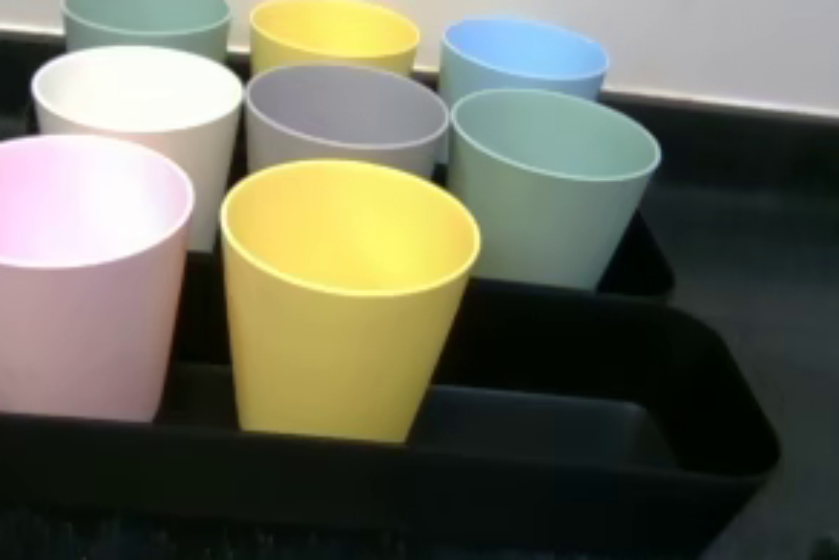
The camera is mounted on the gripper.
From which side should air be blown at the pink cup located at (x=53, y=211) to move it away from the photo's middle, left or right? Right.
If the pink cup located at (x=53, y=211) were slid straight up to the top edge of the photo, would it still be in the right half? No.
Is it wrong to say the green cup located at (x=532, y=179) isn't to the left of the yellow cup located at (x=346, y=236)? No.
